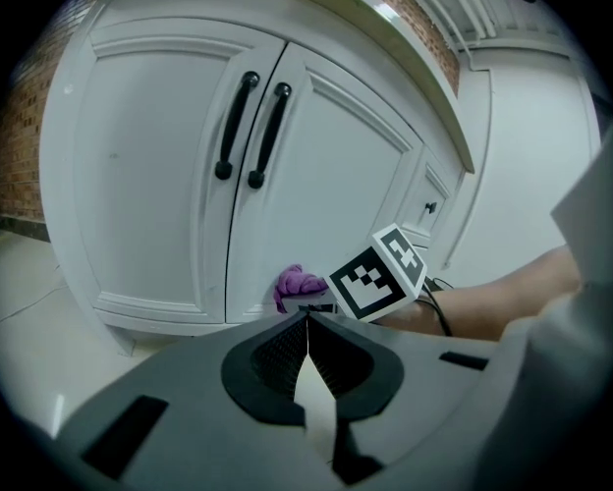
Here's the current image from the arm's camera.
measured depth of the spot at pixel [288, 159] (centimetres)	15.7
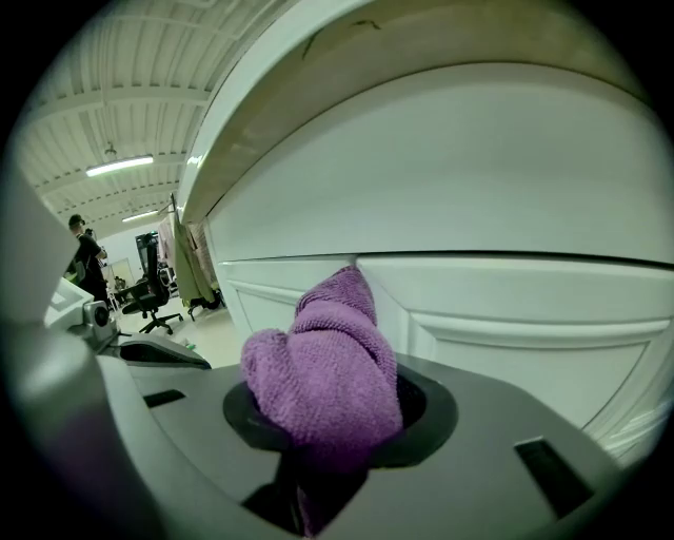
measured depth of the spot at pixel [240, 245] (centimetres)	17.6
